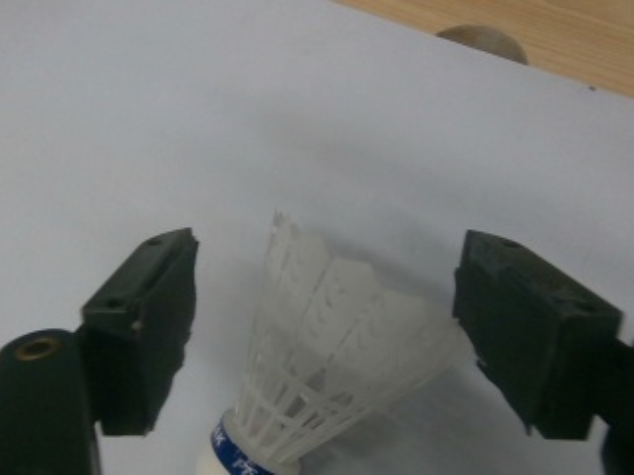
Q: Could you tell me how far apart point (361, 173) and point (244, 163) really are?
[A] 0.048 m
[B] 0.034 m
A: [A] 0.048 m
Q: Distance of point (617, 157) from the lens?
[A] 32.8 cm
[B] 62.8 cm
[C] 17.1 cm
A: [C] 17.1 cm
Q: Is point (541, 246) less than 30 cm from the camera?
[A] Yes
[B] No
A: [A] Yes
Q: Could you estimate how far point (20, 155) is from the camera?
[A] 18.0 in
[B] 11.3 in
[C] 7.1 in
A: [C] 7.1 in
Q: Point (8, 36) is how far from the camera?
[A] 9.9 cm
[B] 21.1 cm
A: [B] 21.1 cm
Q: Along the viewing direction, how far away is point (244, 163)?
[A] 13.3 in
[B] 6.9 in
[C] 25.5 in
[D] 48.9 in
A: [B] 6.9 in
